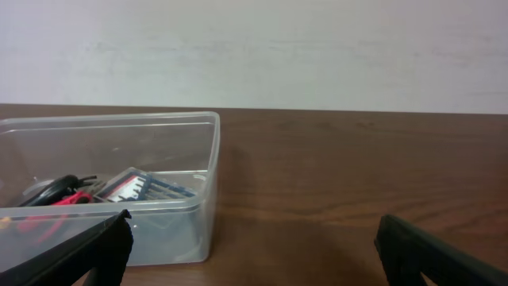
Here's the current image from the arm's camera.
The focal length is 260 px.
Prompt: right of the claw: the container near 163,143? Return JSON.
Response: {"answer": false}

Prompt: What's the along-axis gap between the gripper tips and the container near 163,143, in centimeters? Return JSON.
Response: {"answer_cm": 27.9}

